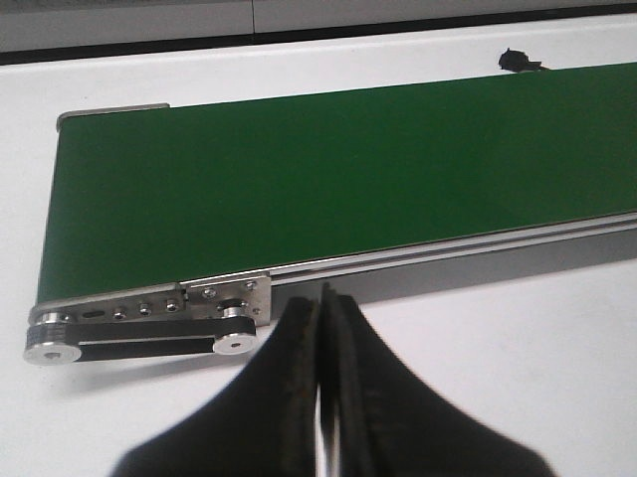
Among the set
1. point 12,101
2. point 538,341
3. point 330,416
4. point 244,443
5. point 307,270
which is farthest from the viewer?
point 12,101

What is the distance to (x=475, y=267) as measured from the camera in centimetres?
36.4

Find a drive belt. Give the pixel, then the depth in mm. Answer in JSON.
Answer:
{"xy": [139, 343], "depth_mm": 282}

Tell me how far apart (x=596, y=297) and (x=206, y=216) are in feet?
0.950

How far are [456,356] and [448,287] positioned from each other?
52 millimetres

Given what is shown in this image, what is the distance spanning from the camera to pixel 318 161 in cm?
34.3

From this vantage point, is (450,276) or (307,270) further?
(450,276)

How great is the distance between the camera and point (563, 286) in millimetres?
370

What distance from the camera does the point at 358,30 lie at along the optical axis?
0.556 meters

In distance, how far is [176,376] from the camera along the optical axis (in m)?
0.319

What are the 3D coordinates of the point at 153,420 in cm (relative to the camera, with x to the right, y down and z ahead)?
(-10.2, 12.6, 30.3)

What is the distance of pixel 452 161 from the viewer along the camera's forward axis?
0.349 metres

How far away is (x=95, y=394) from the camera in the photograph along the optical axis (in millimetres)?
310

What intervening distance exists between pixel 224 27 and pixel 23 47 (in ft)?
0.655

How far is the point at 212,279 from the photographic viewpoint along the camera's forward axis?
0.930 feet

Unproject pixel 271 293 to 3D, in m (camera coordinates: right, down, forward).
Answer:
(-0.031, 0.049, 0.312)

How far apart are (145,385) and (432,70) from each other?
0.410 m

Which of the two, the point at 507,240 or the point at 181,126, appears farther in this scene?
the point at 181,126
